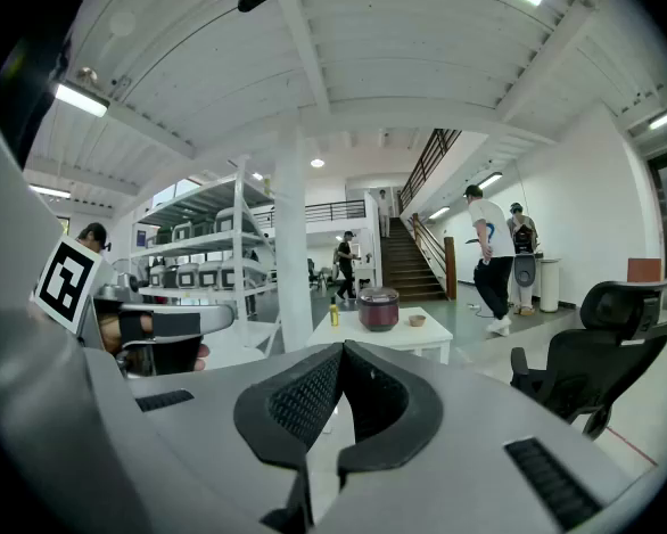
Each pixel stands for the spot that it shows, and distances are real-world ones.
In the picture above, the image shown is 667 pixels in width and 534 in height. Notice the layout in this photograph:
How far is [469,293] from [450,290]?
0.78 meters

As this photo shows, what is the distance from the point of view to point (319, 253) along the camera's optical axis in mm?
8002

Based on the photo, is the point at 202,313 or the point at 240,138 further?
the point at 240,138

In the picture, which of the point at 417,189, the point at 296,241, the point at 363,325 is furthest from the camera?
the point at 417,189

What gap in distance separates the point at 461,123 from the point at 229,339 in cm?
314.9

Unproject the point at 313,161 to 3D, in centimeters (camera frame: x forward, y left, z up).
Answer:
(633.1, 86.4, 433.7)

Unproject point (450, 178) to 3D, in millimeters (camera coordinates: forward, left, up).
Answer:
(2635, -2225, 1700)

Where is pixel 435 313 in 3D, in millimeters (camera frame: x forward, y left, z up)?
(2465, -1631, -770)

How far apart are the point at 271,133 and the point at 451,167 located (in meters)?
2.97

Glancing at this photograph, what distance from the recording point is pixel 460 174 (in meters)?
2.49

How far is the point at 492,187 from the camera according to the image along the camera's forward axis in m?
2.68

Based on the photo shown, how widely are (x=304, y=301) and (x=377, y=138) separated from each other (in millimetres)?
7947

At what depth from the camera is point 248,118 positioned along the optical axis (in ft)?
4.94

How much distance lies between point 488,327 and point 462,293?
2.10m

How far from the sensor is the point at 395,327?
1.02 meters

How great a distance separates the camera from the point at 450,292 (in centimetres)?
303.5

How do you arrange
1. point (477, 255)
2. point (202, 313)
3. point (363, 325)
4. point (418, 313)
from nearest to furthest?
point (202, 313) → point (363, 325) → point (418, 313) → point (477, 255)

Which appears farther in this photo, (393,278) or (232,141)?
(393,278)

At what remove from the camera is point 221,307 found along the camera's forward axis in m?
0.14

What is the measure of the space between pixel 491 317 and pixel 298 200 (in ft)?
9.49

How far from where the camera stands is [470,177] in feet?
8.81

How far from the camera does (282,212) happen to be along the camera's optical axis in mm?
1487
